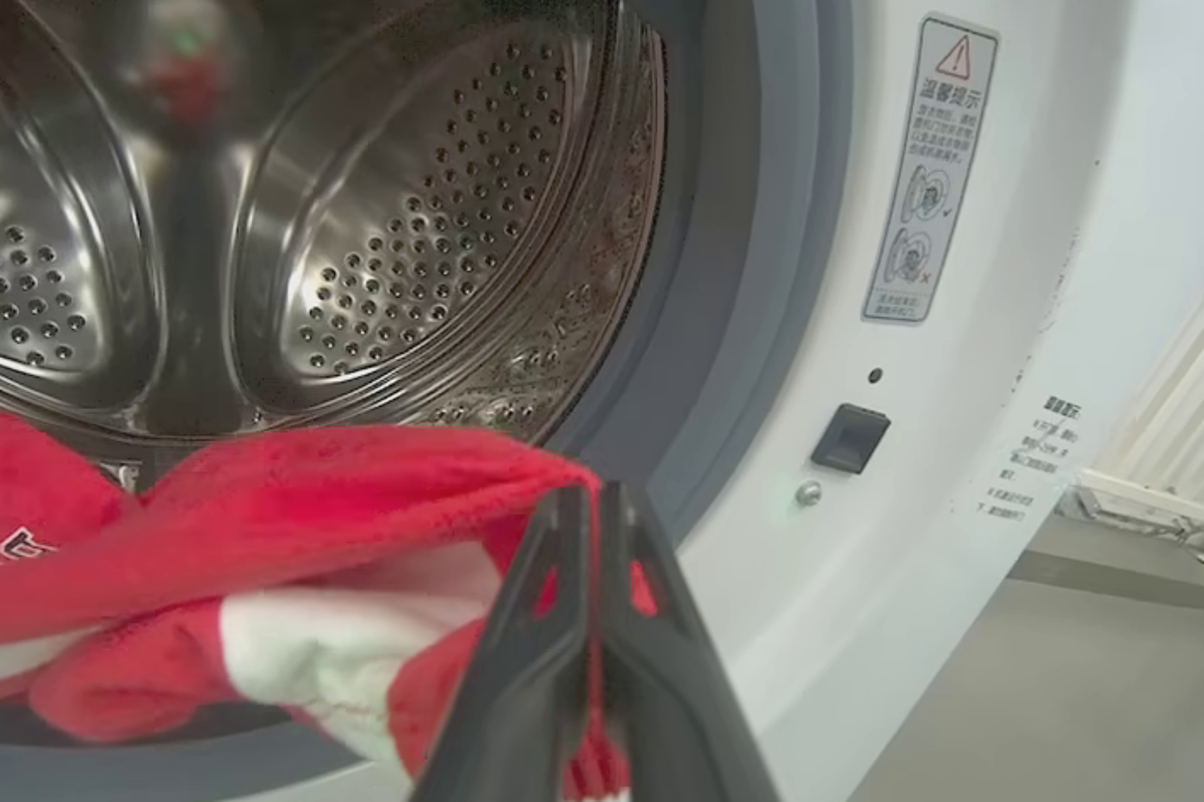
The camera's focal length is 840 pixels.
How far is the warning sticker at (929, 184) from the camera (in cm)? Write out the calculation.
Physical span ≈ 8.0 cm
Edge pixels: (901, 322), (963, 22)
Span in the image = √((963 − 901)² + (322 − 22)²) = 306 px
Depth = focal length × physical span / span in the image = 840 × 8.0 / 306 = 22.0 cm
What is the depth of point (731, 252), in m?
0.21
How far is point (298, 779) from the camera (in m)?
0.25
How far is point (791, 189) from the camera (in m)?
0.20
